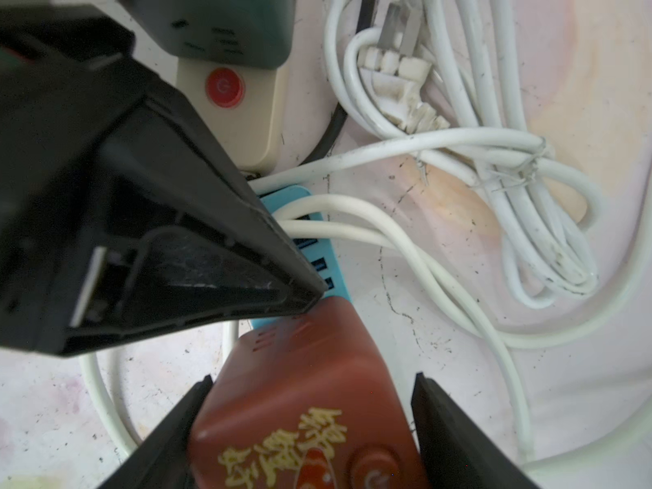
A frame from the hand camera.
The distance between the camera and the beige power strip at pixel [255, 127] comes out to 0.123 m.
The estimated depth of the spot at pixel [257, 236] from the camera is 0.075 m.
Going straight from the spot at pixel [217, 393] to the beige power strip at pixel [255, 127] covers 0.100 m.
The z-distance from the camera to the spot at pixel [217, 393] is 0.076 m.
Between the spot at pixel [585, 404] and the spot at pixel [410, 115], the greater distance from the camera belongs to the spot at pixel [585, 404].
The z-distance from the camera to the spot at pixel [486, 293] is 0.167 m.
